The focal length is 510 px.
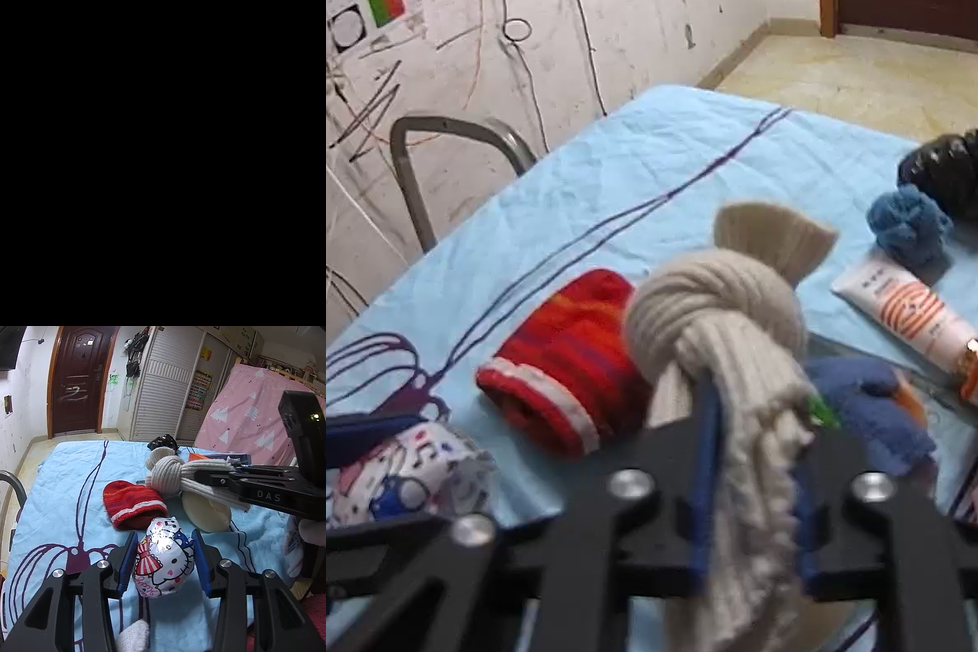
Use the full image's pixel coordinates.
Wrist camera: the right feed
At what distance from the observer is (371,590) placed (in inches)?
4.14

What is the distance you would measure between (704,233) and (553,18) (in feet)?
3.825

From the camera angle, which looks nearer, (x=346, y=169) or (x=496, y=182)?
(x=346, y=169)

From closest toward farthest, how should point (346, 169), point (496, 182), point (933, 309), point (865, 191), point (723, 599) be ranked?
1. point (723, 599)
2. point (933, 309)
3. point (865, 191)
4. point (346, 169)
5. point (496, 182)

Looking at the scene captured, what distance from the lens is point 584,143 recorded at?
32.4cm

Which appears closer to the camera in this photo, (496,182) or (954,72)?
(496,182)

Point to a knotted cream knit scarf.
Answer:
[731,378]

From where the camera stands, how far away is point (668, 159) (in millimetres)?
293

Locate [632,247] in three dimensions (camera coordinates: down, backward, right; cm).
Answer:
(-3.9, -25.1, -1.0)

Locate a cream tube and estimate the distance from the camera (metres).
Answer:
(905, 309), 0.177 metres

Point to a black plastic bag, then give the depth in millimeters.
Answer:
(970, 175), 191 millimeters

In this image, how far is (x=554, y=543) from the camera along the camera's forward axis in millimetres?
72

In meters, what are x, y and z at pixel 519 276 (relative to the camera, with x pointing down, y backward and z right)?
(-0.024, -0.255, -0.068)

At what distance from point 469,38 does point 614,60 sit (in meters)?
0.558

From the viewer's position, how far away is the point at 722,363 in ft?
0.379

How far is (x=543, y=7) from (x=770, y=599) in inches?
52.13

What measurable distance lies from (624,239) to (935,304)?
0.498 ft

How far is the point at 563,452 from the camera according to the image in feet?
0.553

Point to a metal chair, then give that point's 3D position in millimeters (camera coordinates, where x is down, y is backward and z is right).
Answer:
(405, 168), at (-190, -584, -329)

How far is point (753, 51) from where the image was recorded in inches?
83.17

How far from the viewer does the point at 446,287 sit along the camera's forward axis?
265 mm
